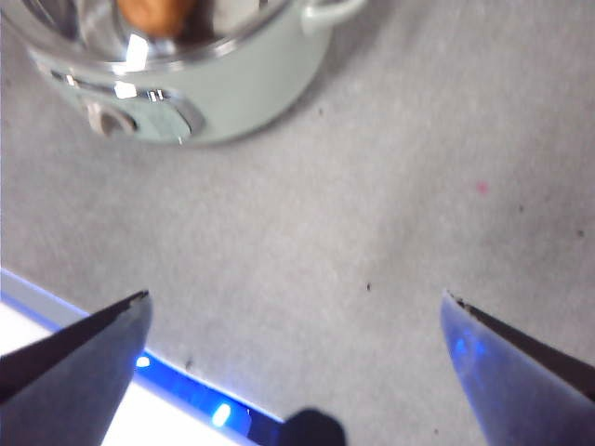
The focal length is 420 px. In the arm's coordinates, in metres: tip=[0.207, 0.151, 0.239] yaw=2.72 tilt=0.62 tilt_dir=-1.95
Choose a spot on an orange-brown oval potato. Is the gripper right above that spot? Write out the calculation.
Orange-brown oval potato: pixel (158, 18)
Where the gripper would land: (310, 317)
Gap right in the picture ~ -0.113 m
Gap up in the picture ~ 0.216 m
Picture right, in the arm's axes = (cos(yaw), sin(yaw)) = (cos(2.72), sin(2.72)) = (-0.912, 0.409)
Picture up, in the arm's axes = (-sin(yaw), cos(yaw)) = (-0.409, -0.912)
Move = gap right * picture right + gap up * picture up = -0.113 * (-0.912, 0.409) + 0.216 * (-0.409, -0.912) = (0.015, -0.243) m
Goal = tip + move = (0.207, 0.151) + (0.015, -0.243) = (0.222, -0.092) m
Distance to move = sqrt(0.015**2 + (-0.243)**2) = 0.243 m
Lined up (within 0.02 m)? 0.243 >= 0.02, so no
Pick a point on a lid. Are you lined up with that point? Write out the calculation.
Lid: pixel (118, 36)
Where the gripper would land: (310, 317)
Gap right in the picture ~ -0.150 m
Gap up in the picture ~ 0.211 m
Picture right, in the arm's axes = (cos(yaw), sin(yaw)) = (cos(2.72), sin(2.72)) = (-0.912, 0.409)
Picture up, in the arm's axes = (-sin(yaw), cos(yaw)) = (-0.409, -0.912)
Move = gap right * picture right + gap up * picture up = -0.150 * (-0.912, 0.409) + 0.211 * (-0.409, -0.912) = (0.051, -0.254) m
Goal = tip + move = (0.207, 0.151) + (0.051, -0.254) = (0.258, -0.103) m
Distance to move = sqrt(0.051**2 + (-0.254)**2) = 0.259 m
Lined up (within 0.02 m)? 0.259 >= 0.02, so no
